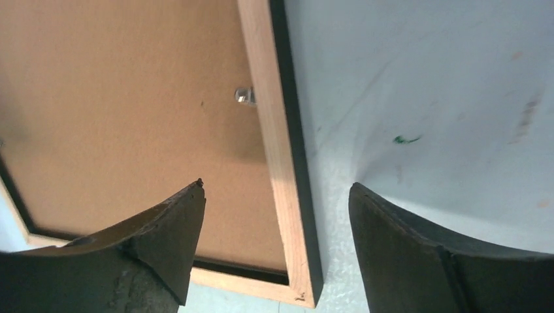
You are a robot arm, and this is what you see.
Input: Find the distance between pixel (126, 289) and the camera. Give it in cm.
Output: Pixel (126, 289) is at a depth of 7.2 centimeters.
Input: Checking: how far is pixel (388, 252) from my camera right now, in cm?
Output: The distance between the lens and pixel (388, 252) is 9.7 centimeters.
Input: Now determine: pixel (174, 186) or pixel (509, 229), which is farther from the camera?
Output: Of pixel (174, 186) and pixel (509, 229), the one farther from the camera is pixel (174, 186).
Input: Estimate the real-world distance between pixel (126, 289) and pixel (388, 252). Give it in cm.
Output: Straight-line distance, pixel (126, 289) to pixel (388, 252): 8.1 centimeters.
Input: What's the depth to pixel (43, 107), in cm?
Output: Pixel (43, 107) lies at roughly 24.5 centimeters from the camera.
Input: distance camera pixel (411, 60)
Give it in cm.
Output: In camera coordinates, pixel (411, 60) has a depth of 12.3 centimeters.
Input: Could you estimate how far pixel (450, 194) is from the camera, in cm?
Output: Pixel (450, 194) has a depth from the camera of 13.6 centimeters.
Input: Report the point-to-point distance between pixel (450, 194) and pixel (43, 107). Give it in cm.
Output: The distance from pixel (450, 194) to pixel (43, 107) is 31.7 centimeters.
